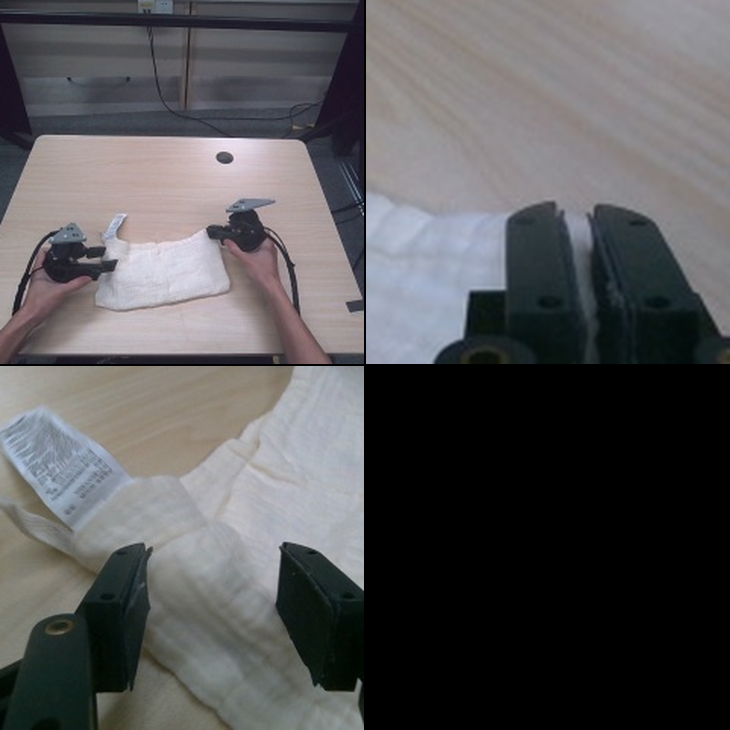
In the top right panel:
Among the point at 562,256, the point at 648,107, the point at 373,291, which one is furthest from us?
the point at 648,107

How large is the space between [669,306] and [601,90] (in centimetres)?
10.9

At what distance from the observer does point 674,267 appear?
0.084m

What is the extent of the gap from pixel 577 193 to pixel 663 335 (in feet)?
0.277

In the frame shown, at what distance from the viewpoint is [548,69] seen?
7.26 inches

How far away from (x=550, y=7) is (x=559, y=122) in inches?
1.84

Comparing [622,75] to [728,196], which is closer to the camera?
[728,196]

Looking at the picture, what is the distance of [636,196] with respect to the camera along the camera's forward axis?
15.5 centimetres

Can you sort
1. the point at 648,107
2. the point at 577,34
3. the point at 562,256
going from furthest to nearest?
the point at 577,34, the point at 648,107, the point at 562,256

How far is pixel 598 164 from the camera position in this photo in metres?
0.162

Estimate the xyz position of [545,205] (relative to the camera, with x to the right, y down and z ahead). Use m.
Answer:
(-0.001, 0.004, 0.105)

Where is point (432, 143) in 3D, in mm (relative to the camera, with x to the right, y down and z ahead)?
(-31, -10, 174)

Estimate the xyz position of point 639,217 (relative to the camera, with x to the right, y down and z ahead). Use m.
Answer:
(0.014, 0.006, 0.099)

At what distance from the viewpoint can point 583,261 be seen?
0.096 metres

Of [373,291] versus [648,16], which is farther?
[648,16]

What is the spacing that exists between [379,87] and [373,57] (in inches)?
0.53

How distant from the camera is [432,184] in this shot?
6.51 inches

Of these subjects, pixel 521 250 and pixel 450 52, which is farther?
pixel 450 52

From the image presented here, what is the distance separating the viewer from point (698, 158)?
0.160 m

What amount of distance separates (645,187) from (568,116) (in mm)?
31

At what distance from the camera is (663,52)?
0.182 m

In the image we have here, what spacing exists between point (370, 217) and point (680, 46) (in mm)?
97

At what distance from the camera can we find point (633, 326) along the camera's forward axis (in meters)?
0.075
